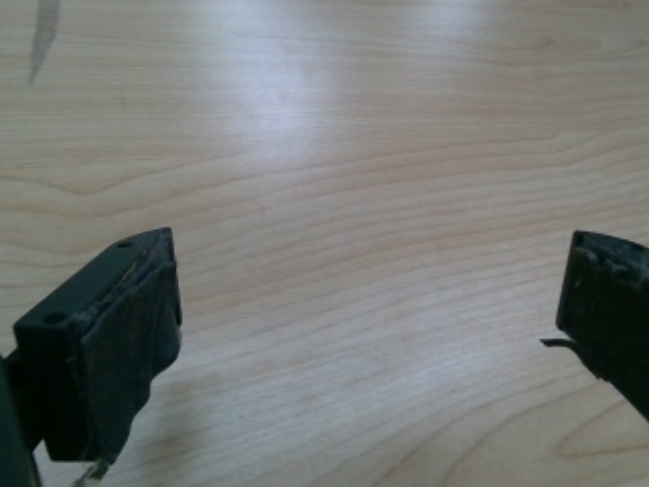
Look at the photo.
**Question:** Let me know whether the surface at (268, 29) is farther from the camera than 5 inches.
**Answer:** yes

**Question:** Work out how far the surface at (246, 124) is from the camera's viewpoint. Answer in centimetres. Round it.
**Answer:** 19 centimetres

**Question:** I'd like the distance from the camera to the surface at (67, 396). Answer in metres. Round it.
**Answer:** 0.06 metres

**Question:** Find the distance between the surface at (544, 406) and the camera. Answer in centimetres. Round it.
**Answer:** 13 centimetres

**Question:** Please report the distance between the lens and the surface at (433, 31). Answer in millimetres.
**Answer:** 273 millimetres

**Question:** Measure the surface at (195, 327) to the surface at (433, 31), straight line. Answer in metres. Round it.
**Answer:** 0.24 metres

